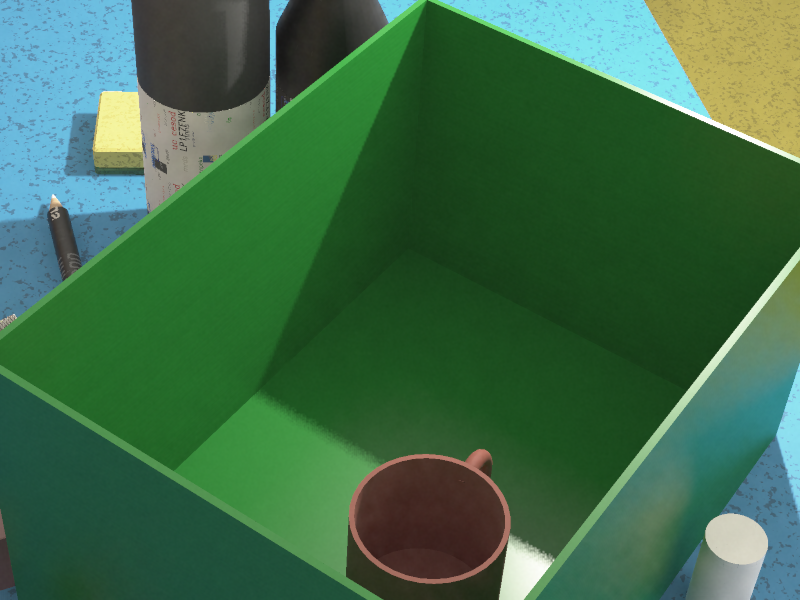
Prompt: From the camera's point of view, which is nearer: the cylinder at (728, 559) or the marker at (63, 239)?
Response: the cylinder

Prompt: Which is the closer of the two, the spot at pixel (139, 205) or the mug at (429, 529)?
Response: the mug at (429, 529)

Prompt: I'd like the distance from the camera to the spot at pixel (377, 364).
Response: 1111 mm

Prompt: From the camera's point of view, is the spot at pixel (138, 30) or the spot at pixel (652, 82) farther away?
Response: the spot at pixel (652, 82)

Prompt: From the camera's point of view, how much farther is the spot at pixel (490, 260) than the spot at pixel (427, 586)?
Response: 272 mm

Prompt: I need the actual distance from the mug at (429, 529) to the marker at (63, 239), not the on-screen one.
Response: 363 mm

